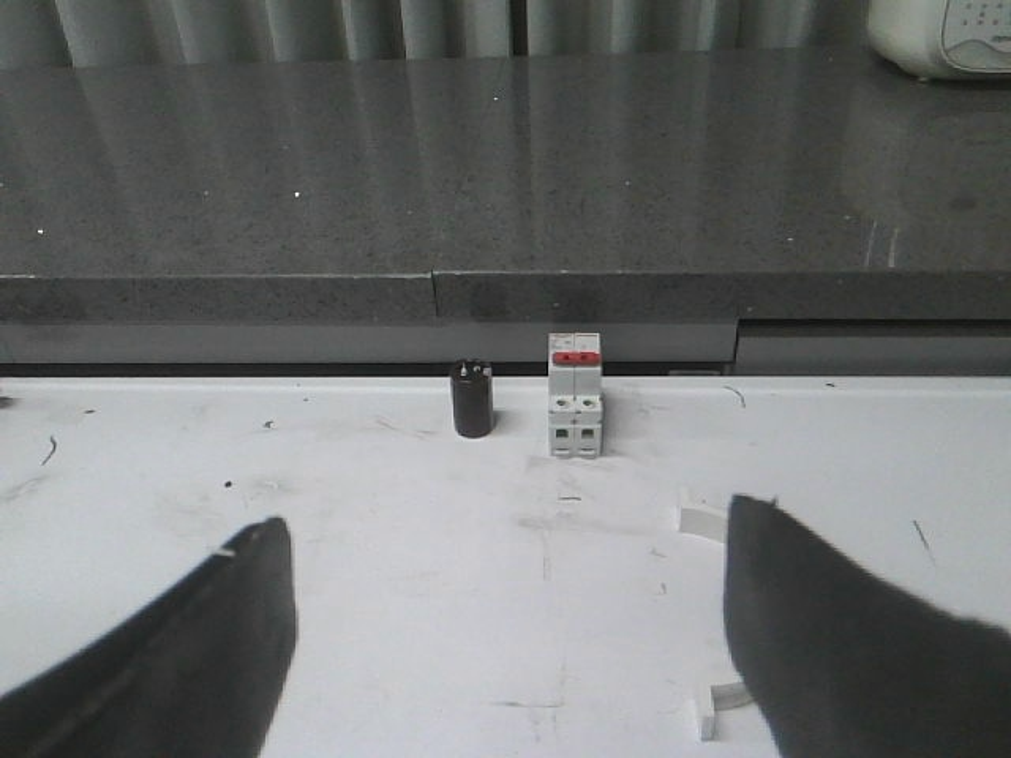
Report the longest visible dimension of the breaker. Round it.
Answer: 3 inches.
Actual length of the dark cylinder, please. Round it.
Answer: 2 inches.
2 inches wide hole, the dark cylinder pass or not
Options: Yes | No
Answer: Yes
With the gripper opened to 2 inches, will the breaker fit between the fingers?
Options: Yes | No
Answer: Yes
